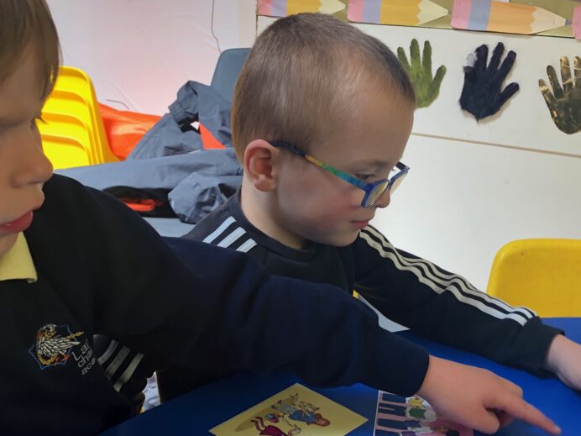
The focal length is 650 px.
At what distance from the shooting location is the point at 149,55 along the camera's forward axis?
2695 millimetres

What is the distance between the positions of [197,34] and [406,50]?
0.86m

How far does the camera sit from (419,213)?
7.64 ft

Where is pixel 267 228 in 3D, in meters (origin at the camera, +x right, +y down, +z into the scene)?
(-0.04, 0.02, 1.03)

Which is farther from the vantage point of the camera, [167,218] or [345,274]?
[167,218]

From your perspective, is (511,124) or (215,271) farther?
(511,124)

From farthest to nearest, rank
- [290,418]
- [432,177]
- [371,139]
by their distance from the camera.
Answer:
[432,177] → [371,139] → [290,418]

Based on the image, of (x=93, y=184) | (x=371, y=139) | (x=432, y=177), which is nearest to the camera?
(x=371, y=139)

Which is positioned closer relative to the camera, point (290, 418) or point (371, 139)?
point (290, 418)

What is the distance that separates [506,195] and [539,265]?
85cm

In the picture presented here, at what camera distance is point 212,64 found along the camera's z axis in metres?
2.57

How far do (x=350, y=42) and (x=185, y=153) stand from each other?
125 cm

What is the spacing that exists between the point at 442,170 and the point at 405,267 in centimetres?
125

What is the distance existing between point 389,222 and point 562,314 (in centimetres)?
107

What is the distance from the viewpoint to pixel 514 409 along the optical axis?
0.72m

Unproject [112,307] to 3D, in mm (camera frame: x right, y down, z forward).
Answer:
(-201, 101, 730)

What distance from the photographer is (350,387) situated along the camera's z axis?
0.79 meters

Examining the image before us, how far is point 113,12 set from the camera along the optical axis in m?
2.71

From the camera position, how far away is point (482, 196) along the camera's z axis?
219 cm

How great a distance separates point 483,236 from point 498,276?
3.08 feet

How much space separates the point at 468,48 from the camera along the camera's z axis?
2.07m

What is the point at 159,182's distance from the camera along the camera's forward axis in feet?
6.24

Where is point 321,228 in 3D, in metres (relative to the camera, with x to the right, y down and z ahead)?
(0.05, 0.02, 0.99)
